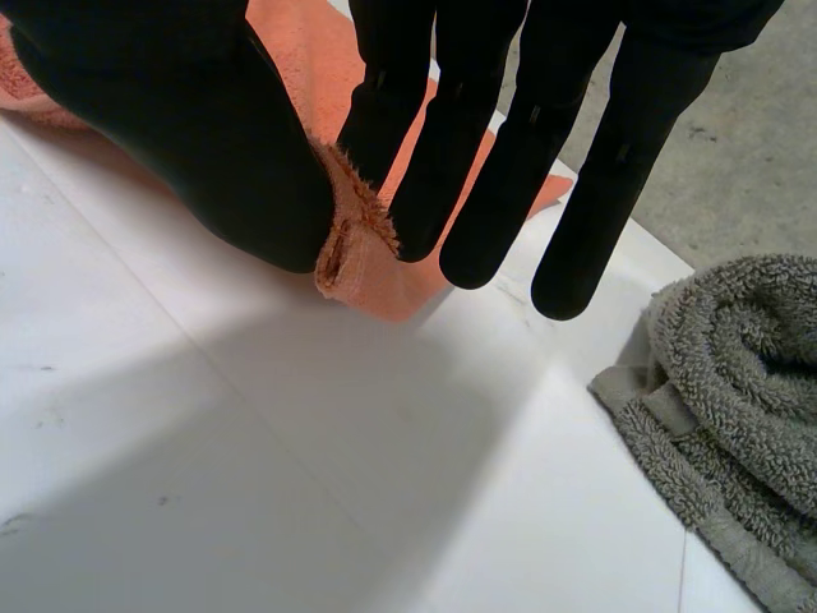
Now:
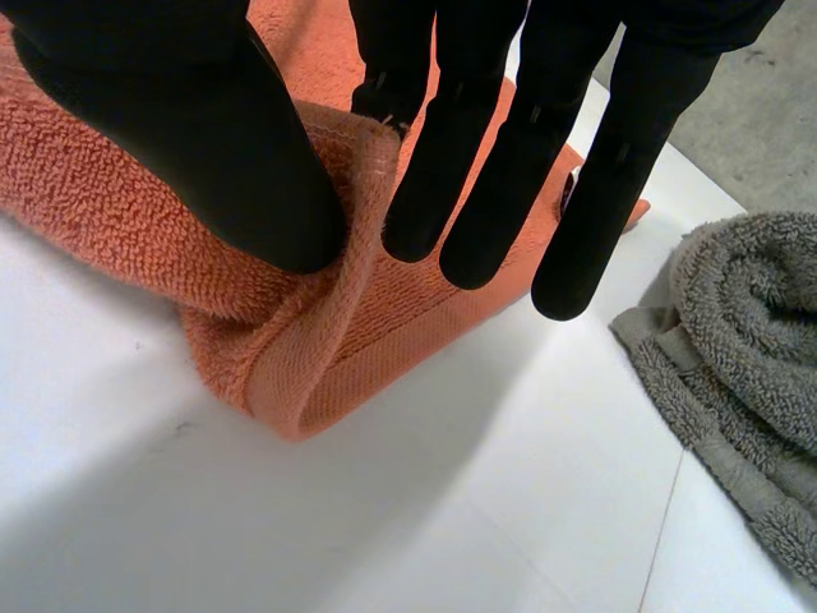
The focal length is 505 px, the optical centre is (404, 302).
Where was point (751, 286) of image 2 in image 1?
[743, 336]
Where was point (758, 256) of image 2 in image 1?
[747, 302]
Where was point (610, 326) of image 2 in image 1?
[590, 387]
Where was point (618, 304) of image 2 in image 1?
[595, 363]
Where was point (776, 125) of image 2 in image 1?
[724, 196]
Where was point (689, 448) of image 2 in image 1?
[693, 529]
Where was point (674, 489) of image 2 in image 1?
[684, 583]
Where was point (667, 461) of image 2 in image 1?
[670, 547]
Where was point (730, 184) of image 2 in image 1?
[687, 252]
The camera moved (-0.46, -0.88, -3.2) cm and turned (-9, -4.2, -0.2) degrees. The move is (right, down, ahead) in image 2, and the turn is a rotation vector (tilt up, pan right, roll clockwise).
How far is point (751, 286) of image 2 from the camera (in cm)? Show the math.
Match in image 1: (743, 336)
Lens distortion: small
Without the rotation = (743, 336) rotated by (9, 4.2, 0.2) degrees = (800, 257)
Shift in x = 800 − 751 = 49 px
Pixels from centre = 800 − 404 = 396 px
Depth = (focal length × move right − pixels from centre × move ahead) / shift = (505 × (-0.46) − 396 × (-3.2)) / 49 = (-232.3 − (-1267.2)) / 49 = 1034.9 / 49 = 21.1 cm
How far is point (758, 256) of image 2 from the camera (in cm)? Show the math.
Match in image 1: (747, 302)
Lens distortion: small
Without the rotation = (747, 302) rotated by (9, 4.2, 0.2) degrees = (809, 221)
Shift in x = 809 − 758 = 51 px
Pixels from centre = 809 − 404 = 405 px
Depth = (focal length × move right − pixels from centre × move ahead) / shift = (505 × (-0.46) − 405 × (-3.2)) / 51 = (-232.3 − (-1296)) / 51 = 1063.7 / 51 = 20.9 cm
